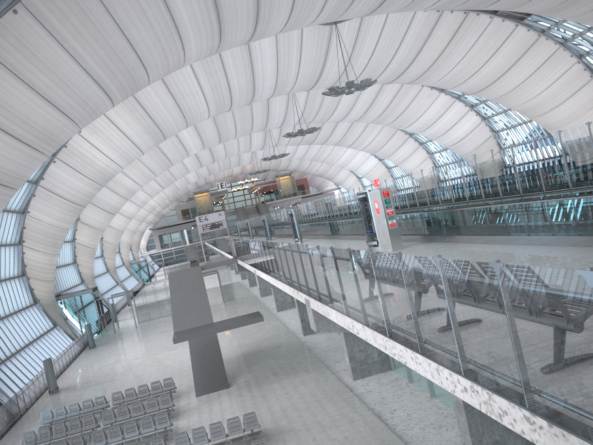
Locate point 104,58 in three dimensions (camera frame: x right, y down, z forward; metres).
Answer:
(-8.23, -7.03, 24.82)

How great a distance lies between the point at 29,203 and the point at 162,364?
1618 cm

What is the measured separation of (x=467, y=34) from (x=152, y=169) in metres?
34.8

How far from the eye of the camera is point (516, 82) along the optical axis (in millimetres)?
49593

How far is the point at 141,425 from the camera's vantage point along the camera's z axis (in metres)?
20.0

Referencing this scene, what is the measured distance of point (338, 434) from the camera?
17120 millimetres

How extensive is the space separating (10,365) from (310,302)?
88.9 feet

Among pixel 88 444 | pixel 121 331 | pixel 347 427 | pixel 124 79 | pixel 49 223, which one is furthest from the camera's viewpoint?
pixel 121 331

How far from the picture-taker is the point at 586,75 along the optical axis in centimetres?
4778

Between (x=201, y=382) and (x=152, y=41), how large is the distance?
15.2m

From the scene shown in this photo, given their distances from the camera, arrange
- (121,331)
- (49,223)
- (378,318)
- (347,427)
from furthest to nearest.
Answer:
(121,331)
(49,223)
(347,427)
(378,318)

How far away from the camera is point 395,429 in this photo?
16811 mm

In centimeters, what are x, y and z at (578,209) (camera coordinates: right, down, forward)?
(503, -23, 1022)

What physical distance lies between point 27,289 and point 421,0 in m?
33.3

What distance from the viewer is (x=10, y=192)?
27599 mm

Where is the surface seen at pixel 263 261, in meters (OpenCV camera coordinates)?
(-1.04, 1.22, 18.24)

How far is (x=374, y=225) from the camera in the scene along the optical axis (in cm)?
1811

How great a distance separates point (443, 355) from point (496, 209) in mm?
8380

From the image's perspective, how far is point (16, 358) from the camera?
3356cm

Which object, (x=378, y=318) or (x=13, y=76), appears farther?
(x=13, y=76)

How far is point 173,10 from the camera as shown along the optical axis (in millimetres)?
24752

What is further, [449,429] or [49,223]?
[49,223]
